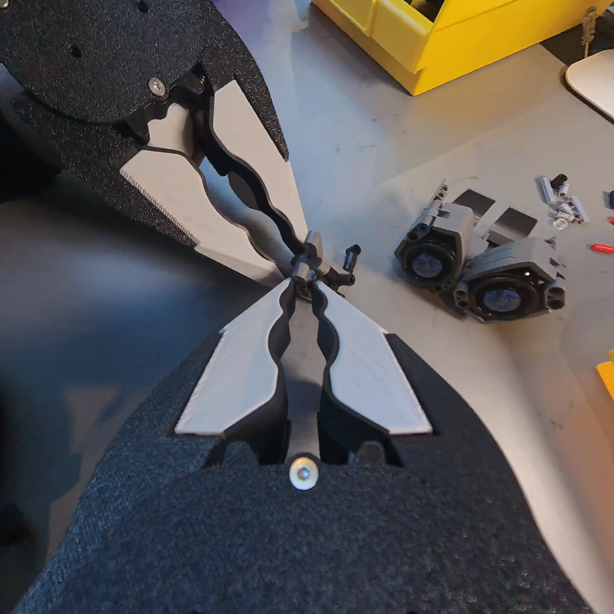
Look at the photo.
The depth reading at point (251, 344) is 9 centimeters.
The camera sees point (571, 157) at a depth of 22 centimeters.
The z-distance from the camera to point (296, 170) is 21 centimeters.
